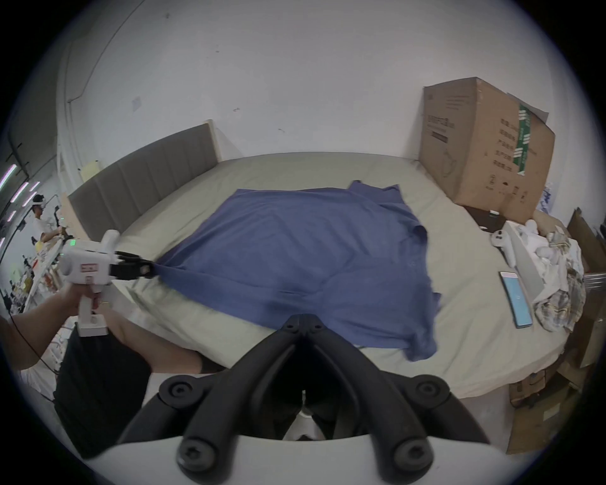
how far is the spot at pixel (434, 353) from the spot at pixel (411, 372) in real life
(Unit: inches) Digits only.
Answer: 1.9
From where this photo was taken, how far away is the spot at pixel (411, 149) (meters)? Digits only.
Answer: 0.923
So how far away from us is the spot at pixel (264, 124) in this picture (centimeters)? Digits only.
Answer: 107.9
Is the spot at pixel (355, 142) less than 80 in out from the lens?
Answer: yes
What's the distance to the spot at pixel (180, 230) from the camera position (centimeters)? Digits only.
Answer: 52.6
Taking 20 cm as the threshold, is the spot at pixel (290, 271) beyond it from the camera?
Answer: yes
